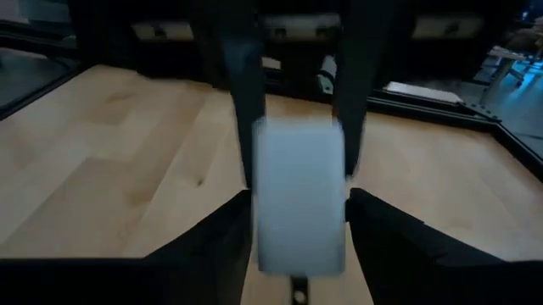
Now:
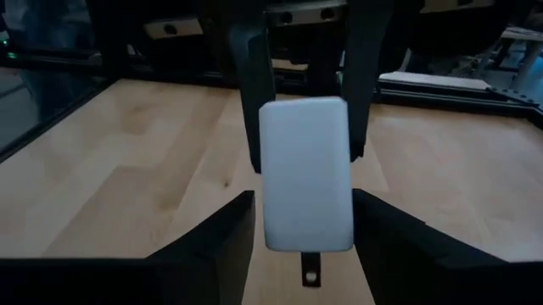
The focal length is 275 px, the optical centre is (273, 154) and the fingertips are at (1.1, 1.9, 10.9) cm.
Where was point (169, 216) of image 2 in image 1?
[139, 212]
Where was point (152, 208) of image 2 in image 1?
[122, 203]
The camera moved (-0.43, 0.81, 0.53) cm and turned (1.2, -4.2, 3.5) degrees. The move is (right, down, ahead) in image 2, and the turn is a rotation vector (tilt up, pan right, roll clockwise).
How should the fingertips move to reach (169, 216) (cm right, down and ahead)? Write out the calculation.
Match in image 1: (139, 212)
Lens distortion: small
Corrected for the turn = (139, 212) rotated by (-1.2, 4.2, -3.5) degrees = (166, 223)
Parallax in y = 223 - 216 = 7 px, too small to triangulate
Depth: about 25.0 cm
Right of the camera: about -9.6 cm
Down from the camera: about 5.7 cm
Offset = (right, down, depth) - fingertips = (-9.6, 5.7, 25.0) - (1.1, 1.9, 10.9) = (-10.7, 3.8, 14.1) cm
If I closed now, would that point be between the fingertips? no
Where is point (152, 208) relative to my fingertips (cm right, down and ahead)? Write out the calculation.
Match in image 1: (122, 203)
Lens distortion: small
Corrected for the turn = (122, 203) rotated by (-1.2, 4.2, -3.5) degrees = (150, 215)
Parallax in y = 215 - 208 = 7 px, too small to triangulate
Depth: about 25.5 cm
Right of the camera = (x - centre x) * depth / focal length = (152 - 273) * 25.5 / 275 = -11.2 cm
Down from the camera = (y - centre y) * depth / focal length = (208 - 154) * 25.5 / 275 = 5.0 cm
Offset = (right, down, depth) - fingertips = (-11.2, 5.0, 25.5) - (1.1, 1.9, 10.9) = (-12.3, 3.1, 14.6) cm
If I closed now, would that point be between the fingertips? no
